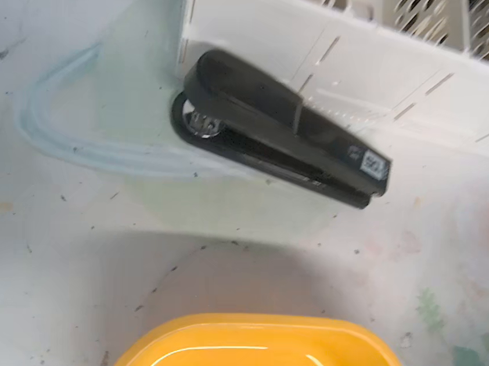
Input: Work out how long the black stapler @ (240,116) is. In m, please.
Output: 0.144
